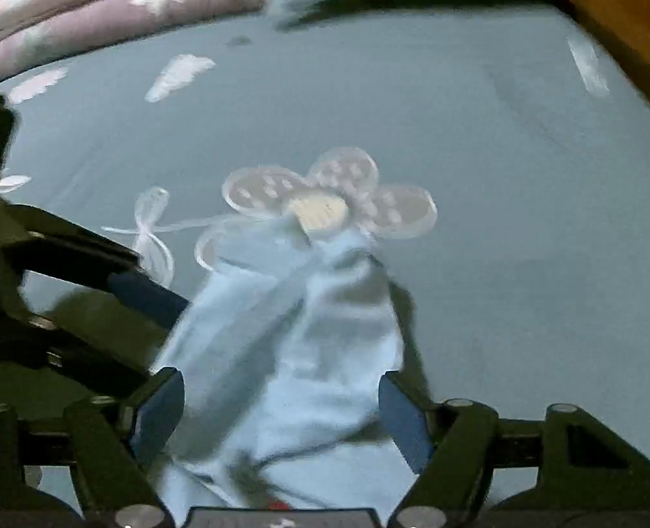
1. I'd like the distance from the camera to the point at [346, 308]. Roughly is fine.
0.19m
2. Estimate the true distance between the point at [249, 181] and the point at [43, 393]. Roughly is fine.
0.20m
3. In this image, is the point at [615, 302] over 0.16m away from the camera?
Yes
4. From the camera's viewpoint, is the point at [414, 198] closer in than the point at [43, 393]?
No
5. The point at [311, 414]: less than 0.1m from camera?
No
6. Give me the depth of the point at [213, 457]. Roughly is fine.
0.19m
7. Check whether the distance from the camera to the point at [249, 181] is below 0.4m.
Yes
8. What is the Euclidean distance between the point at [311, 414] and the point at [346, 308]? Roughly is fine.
0.04m
